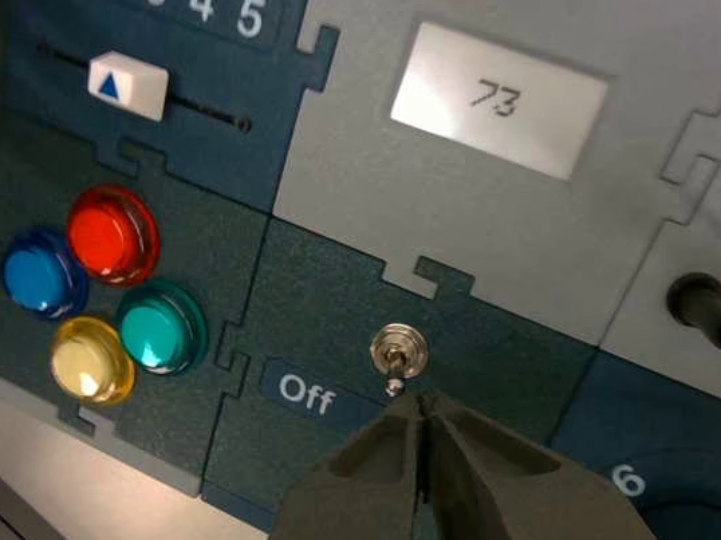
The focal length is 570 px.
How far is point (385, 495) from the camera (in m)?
0.08
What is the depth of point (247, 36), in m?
0.16
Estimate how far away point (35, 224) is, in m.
0.19
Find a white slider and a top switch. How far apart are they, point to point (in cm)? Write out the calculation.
White slider: pixel (127, 86), depth ≈ 15.3 cm
Top switch: pixel (401, 350), depth ≈ 16.6 cm
Difference in the image plane ≈ 10.4 cm
Depth difference = 16.6 − 15.3 = 1.3 cm
Distance = √(difference in the image plane² + depth difference²) = √(10.4² + 1.3²) = 10.5 cm
